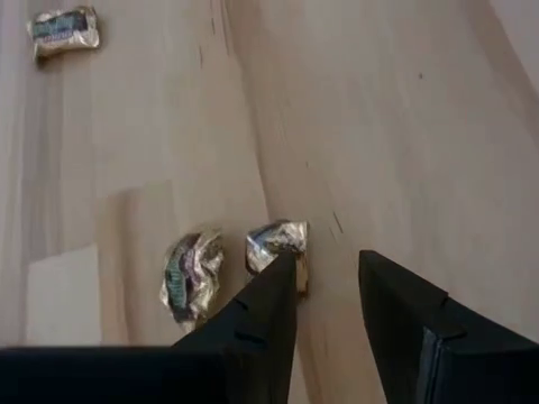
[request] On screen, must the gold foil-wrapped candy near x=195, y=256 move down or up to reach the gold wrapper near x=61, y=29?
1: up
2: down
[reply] 1
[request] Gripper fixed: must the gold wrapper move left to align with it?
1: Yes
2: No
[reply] 2
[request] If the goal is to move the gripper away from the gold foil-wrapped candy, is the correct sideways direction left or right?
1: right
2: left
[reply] 1
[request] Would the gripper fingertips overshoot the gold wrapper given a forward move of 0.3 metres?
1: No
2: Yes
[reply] 2
